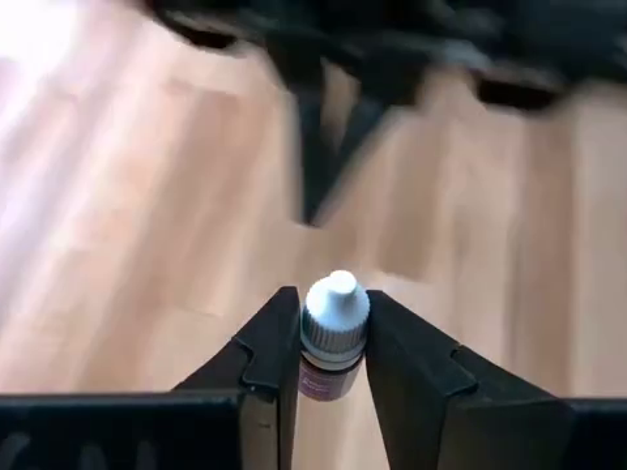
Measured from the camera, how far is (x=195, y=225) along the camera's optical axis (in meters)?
0.291

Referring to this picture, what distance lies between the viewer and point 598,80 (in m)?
0.351

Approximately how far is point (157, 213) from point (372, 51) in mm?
194

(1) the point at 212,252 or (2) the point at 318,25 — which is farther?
(1) the point at 212,252

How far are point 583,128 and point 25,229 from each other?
1.378 feet

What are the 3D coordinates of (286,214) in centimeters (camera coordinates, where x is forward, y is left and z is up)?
(29.7, 1.9, 1.4)

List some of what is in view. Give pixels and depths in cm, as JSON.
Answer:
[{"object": "small white-capped food coloring bottle", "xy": [333, 332], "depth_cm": 9.3}]

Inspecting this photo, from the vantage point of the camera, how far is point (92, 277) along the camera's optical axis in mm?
275

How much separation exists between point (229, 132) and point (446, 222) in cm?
17.2

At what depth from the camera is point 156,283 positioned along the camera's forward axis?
0.904ft

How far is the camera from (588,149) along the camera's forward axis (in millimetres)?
327

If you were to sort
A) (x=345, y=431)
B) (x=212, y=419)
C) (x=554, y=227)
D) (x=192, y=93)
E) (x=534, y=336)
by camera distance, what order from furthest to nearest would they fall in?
(x=192, y=93) → (x=554, y=227) → (x=534, y=336) → (x=345, y=431) → (x=212, y=419)

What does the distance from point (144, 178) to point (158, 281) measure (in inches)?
3.11

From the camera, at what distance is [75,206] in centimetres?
29.2

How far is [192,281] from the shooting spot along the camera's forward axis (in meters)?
0.277

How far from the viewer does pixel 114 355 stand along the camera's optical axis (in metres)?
0.258

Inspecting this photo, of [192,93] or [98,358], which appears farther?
[192,93]

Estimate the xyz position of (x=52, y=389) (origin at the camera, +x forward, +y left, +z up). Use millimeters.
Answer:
(249, 158, -94)
